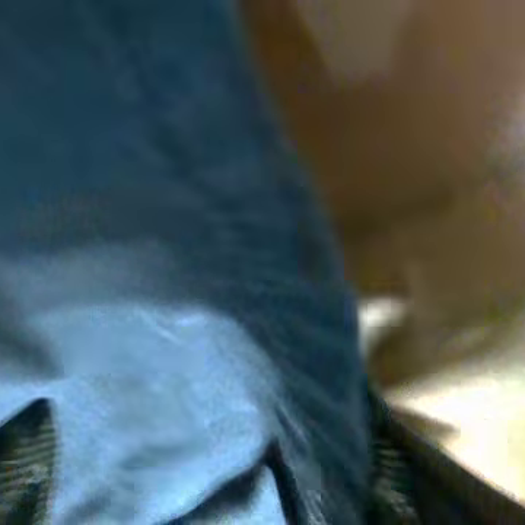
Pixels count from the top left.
range to the navy cloth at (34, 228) from gripper tips = 51 mm
